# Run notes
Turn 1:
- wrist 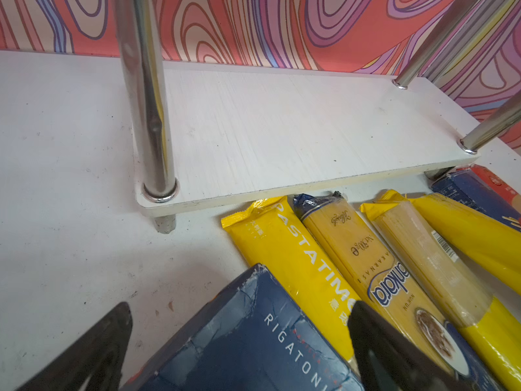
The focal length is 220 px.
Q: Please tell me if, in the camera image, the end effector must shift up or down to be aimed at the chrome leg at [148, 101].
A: up
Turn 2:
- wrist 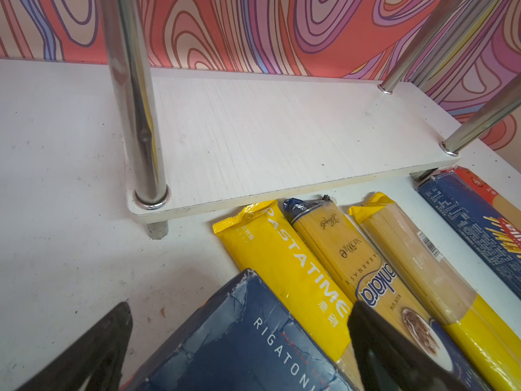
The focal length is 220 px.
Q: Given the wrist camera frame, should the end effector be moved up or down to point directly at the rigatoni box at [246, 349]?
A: down
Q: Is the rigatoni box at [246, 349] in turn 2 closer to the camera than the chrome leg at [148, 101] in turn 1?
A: no
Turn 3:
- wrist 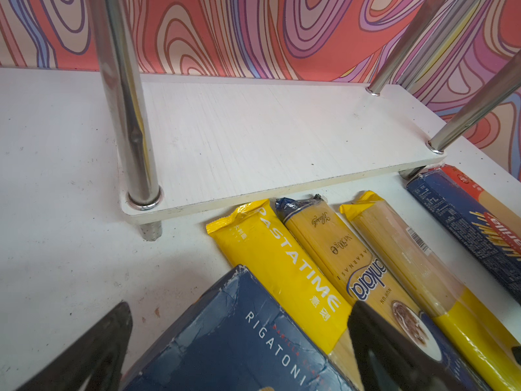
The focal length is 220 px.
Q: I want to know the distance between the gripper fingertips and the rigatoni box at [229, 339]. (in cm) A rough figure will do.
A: 7 cm
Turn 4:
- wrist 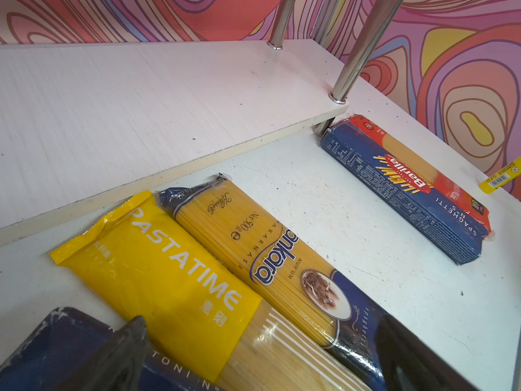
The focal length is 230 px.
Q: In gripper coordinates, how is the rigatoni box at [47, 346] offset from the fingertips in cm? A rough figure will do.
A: 10 cm left, 2 cm down, 1 cm forward
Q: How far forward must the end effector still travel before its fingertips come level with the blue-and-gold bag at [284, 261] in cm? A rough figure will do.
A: 12 cm
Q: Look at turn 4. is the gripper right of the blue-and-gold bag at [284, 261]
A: no
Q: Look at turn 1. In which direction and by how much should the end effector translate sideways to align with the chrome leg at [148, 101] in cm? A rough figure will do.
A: 5 cm left
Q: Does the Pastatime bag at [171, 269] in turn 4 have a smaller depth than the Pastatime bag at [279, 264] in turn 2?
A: yes
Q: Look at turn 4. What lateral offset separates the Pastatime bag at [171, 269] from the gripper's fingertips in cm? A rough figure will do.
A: 7 cm left
